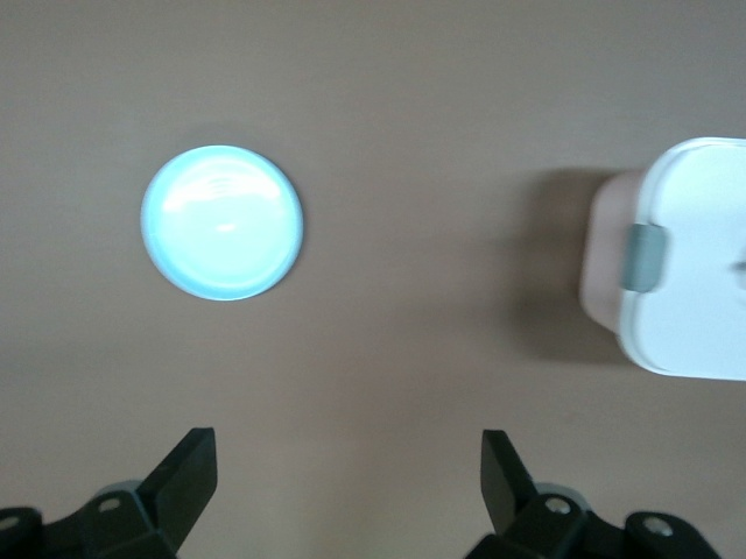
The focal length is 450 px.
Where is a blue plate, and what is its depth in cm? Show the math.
Pixel: (223, 223)
Opposite edges: (141, 223), (302, 223)
Size in pixels = 302 - 141 = 161 px
True size ≈ 19.1 cm
Depth = focal length * true size / size in pixels = 450 * 19.1 / 161 = 53.4 cm
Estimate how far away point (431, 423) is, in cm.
61.9
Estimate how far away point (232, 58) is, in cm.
52.8
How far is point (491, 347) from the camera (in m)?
0.606
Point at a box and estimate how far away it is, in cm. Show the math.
Pixel: (689, 291)
Opposite edges: (663, 155), (663, 373)
Size in pixels = 373 - 155 = 218 px
True size ≈ 21.7 cm
Depth = focal length * true size / size in pixels = 450 * 21.7 / 218 = 44.8 cm
